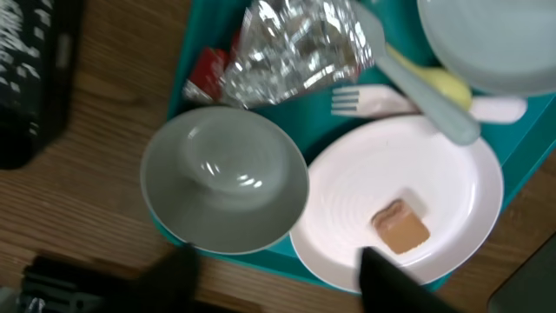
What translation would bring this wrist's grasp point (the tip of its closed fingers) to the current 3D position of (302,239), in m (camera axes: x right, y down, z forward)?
(0.024, 0.044, 0.173)

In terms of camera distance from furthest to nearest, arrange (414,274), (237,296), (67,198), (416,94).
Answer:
(237,296) → (414,274) → (67,198) → (416,94)

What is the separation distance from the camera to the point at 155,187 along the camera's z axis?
8.26 inches

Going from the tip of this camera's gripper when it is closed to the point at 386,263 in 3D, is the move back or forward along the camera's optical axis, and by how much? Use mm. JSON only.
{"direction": "back", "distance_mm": 18}

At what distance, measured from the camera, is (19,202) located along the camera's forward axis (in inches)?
10.37

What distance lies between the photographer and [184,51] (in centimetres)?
19.7

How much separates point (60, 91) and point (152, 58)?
0.230 ft

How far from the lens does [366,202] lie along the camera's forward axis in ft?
0.858

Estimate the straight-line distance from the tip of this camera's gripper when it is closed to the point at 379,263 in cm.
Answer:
3.4

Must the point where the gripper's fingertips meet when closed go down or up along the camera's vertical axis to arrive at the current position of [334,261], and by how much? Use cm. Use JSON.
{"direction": "down", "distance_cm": 7.3}

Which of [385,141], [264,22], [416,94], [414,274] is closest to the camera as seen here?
[264,22]

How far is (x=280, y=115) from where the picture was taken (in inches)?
9.04

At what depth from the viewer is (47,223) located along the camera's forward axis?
27.4 cm

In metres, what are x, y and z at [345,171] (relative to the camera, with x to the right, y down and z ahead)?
(0.058, 0.012, 0.247)

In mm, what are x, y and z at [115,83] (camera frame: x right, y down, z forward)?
(-128, -58, 221)

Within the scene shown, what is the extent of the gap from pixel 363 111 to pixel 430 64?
60mm

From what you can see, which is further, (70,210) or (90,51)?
(70,210)

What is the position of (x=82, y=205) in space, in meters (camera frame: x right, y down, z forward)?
(-0.187, 0.046, 0.266)

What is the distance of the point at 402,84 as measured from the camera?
199 millimetres

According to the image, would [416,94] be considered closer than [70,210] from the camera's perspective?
Yes

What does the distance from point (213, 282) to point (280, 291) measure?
75mm

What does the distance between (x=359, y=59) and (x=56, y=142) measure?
25.6 centimetres

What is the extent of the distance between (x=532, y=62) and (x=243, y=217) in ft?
0.855

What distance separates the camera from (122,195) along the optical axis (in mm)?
262

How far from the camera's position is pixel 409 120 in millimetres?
220

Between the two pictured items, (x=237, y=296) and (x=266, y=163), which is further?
(x=237, y=296)

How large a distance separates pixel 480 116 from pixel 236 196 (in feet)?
0.704
